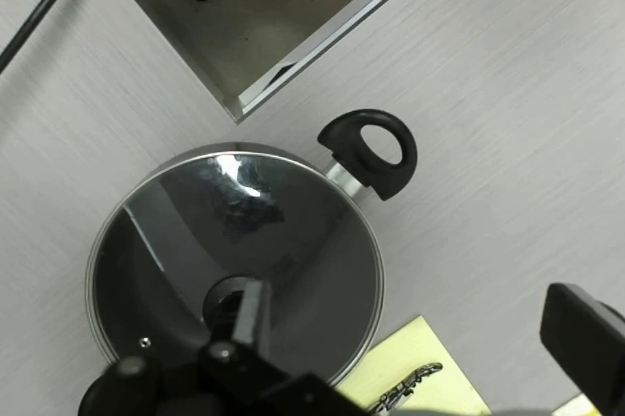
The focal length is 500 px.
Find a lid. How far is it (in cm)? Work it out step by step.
Location: (310, 234)
Endpoints: (97, 243), (383, 272)
Size in pixels = √((383 − 97)² + (272 − 243)²) = 287 px
Actual size ≈ 23.3 cm
Depth = focal length × actual size ÷ size in pixels = 500 × 23.3 ÷ 287 = 40.6 cm
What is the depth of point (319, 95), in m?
0.480
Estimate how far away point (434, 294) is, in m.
0.567
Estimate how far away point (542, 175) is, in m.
0.536
